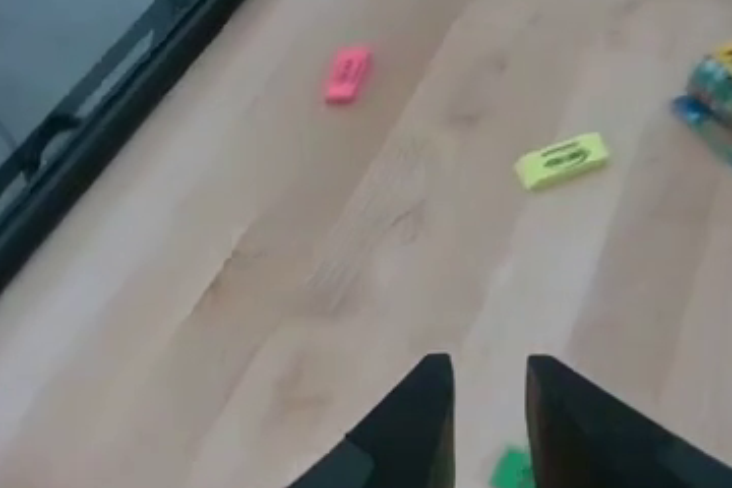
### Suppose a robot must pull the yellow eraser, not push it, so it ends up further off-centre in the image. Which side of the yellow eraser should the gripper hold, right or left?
right

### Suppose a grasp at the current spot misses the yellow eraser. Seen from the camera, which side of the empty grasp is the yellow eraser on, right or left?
right

